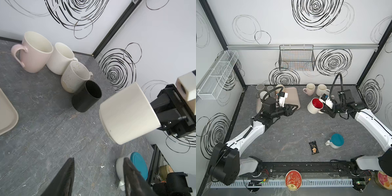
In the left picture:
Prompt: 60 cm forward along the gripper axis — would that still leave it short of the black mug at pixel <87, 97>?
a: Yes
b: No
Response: b

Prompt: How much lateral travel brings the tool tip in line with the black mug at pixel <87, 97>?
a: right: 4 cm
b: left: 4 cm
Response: b

